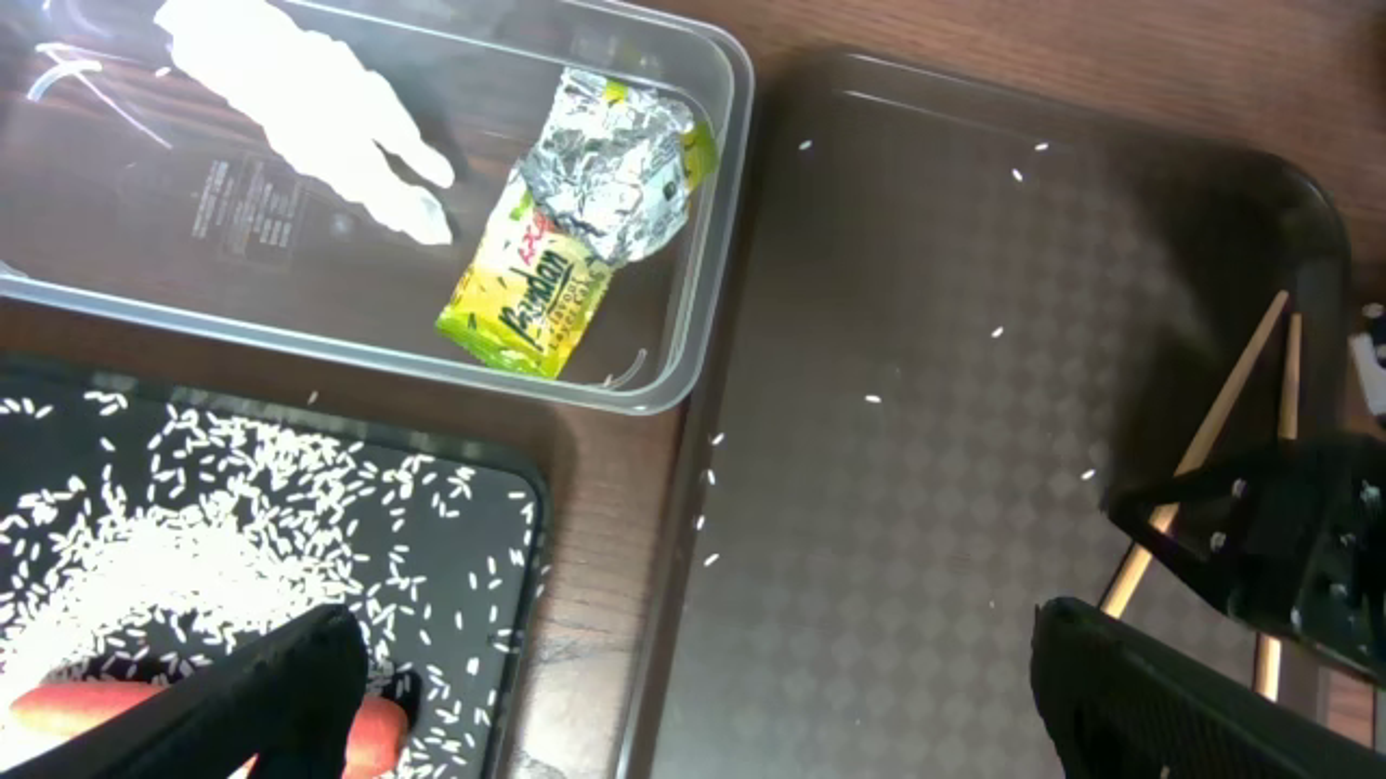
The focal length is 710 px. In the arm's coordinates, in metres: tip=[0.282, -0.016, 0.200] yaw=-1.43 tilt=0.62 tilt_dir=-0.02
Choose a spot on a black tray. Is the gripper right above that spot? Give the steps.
Black tray: at (1018, 267)
Where the gripper would land: (637, 545)
Error right in the image ≈ 0.175 m
Error up in the image ≈ 0.130 m
Image right, in the arm's axes = (cos(yaw), sin(yaw)) = (cos(-1.43), sin(-1.43)) = (0.140, -0.990)
Image up, in the arm's axes = (-sin(yaw), cos(yaw)) = (0.990, 0.140)
Move = error right * image right + error up * image up = 0.175 * (0.140, -0.990) + 0.130 * (0.990, 0.140) = (0.153, -0.155) m
New position = tip + move = (0.282, -0.016) + (0.153, -0.155) = (0.435, -0.171) m
Distance to move = sqrt(0.153^2 + (-0.155)^2) = 0.218 m
Lined up (within 0.02 m)? 0.218 >= 0.02, so no
